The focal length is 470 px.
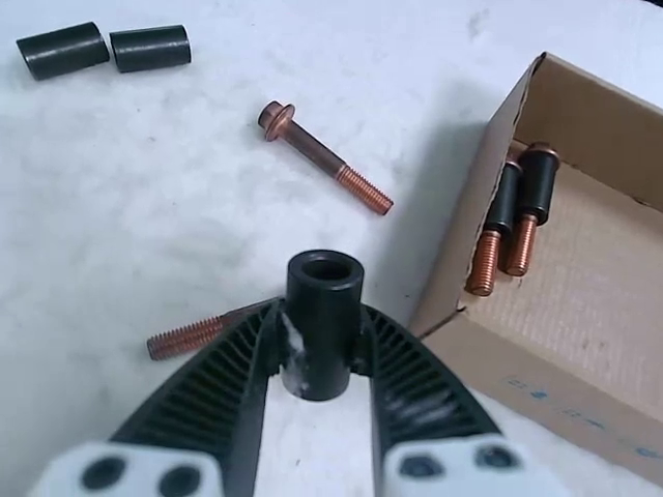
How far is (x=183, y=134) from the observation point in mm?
220

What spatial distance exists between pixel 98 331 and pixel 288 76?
0.157 metres

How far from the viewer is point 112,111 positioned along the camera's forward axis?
21.7cm

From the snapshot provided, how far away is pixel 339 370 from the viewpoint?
0.417ft

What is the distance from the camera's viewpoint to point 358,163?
0.767 feet

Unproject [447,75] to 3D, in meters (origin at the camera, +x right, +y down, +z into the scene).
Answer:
(0.062, -0.102, 0.276)

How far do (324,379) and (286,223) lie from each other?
0.098 meters

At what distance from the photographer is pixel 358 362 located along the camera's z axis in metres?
0.123

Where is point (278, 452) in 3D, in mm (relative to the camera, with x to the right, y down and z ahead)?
(-23, 73, 168)

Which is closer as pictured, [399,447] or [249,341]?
[399,447]

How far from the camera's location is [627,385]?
21.0 cm

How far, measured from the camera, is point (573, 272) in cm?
23.1

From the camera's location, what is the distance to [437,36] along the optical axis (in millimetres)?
290

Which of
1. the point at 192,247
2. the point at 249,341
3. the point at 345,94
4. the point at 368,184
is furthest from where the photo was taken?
the point at 345,94

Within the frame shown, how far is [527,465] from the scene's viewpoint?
75 mm

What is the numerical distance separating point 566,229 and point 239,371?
0.201 meters

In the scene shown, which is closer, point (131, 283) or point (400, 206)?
point (131, 283)

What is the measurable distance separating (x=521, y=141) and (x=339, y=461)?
19.1 centimetres

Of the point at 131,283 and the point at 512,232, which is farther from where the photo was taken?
the point at 512,232

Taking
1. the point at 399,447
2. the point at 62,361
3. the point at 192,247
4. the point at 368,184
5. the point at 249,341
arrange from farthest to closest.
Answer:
the point at 368,184, the point at 192,247, the point at 62,361, the point at 249,341, the point at 399,447

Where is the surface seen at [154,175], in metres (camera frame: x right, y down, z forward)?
(-0.082, -0.033, 0.207)

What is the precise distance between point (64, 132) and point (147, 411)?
16.8cm

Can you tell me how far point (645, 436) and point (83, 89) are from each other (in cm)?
27.4
